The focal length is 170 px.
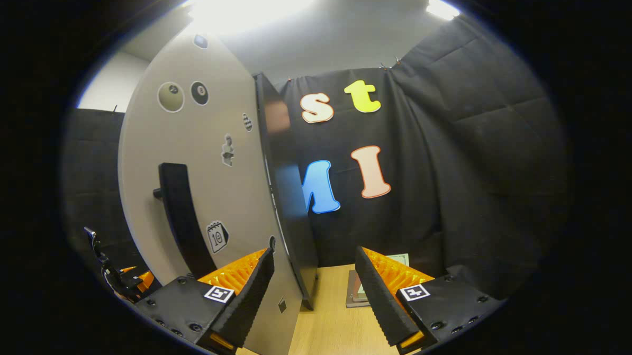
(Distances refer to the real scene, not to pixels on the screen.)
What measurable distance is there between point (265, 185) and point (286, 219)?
0.361ft

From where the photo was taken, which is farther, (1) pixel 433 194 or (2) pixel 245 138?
(1) pixel 433 194

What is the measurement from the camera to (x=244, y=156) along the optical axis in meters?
0.30

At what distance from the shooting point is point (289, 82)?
95.8 cm

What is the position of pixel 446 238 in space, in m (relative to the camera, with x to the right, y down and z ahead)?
(0.675, 0.352, 0.632)

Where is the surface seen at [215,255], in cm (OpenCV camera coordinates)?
(-12.0, 10.5, 15.7)

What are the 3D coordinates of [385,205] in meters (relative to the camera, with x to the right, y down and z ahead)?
(0.378, 0.168, 0.856)

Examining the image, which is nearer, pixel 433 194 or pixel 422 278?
pixel 422 278

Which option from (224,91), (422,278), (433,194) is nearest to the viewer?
(422,278)

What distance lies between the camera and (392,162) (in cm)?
85.7

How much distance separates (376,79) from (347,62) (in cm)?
27.9

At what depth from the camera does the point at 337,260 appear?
2.938ft

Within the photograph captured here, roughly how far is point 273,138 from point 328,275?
0.75 metres

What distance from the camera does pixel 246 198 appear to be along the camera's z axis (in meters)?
0.28

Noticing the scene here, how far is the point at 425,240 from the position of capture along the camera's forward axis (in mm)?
776

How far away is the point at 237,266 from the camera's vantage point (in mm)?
97

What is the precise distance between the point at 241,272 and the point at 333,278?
77.7cm

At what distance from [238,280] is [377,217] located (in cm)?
89.0

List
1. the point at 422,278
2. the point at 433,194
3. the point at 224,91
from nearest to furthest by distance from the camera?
the point at 422,278, the point at 224,91, the point at 433,194

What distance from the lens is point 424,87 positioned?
2.155 feet

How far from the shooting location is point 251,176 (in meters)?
0.32

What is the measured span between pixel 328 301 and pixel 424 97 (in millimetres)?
1178

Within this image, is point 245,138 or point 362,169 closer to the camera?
point 245,138
